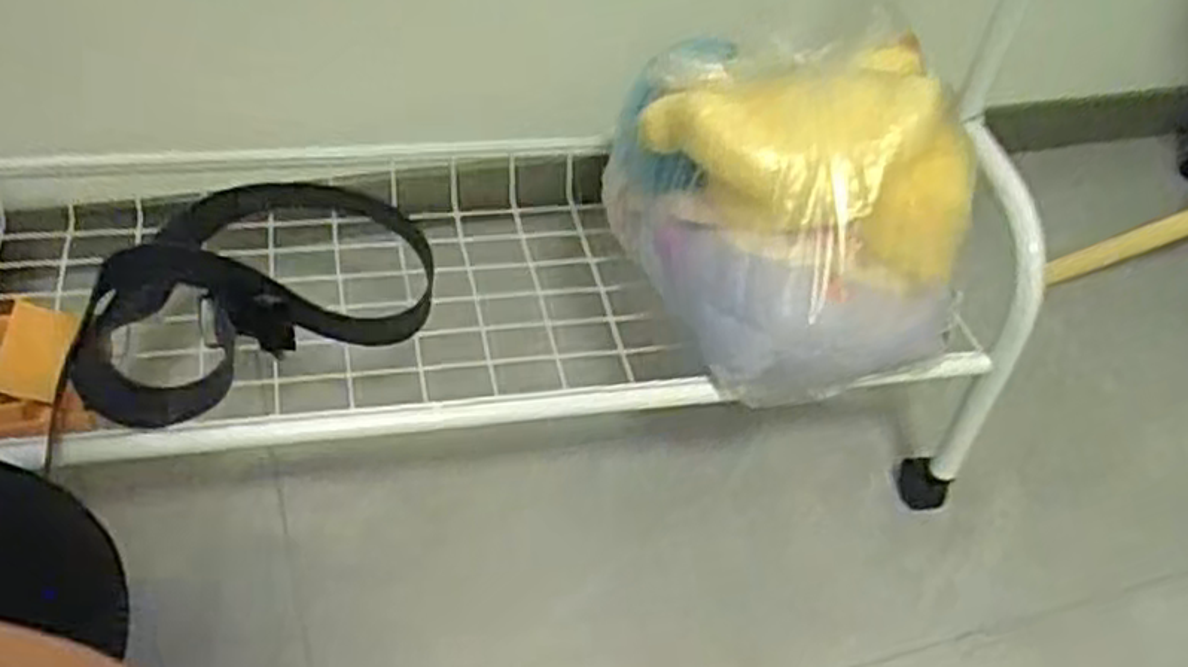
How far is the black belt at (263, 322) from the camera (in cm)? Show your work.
Opposite edges: (55, 386), (430, 246)
Physical size ≈ 28.1 cm
Apparent size = √((430 − 55)² + (386 − 246)²) = 400 px
Focal length ≈ 1080 px
Distance = focal length × physical size ÷ apparent size = 1080 × 28.1 ÷ 400 = 75.9 cm
